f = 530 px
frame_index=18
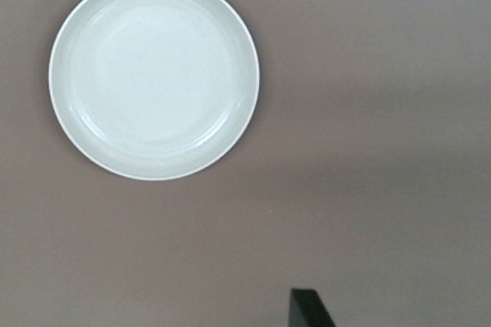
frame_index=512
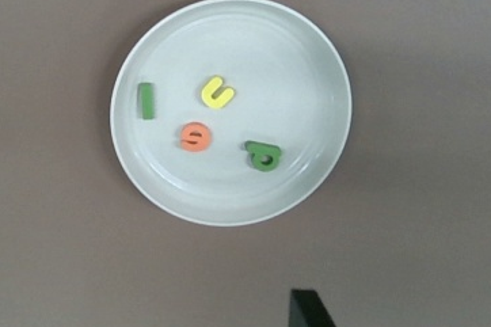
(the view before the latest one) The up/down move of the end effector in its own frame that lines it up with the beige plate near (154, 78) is 1.9 inches up.
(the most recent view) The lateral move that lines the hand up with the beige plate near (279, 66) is 4.0 inches to the right.
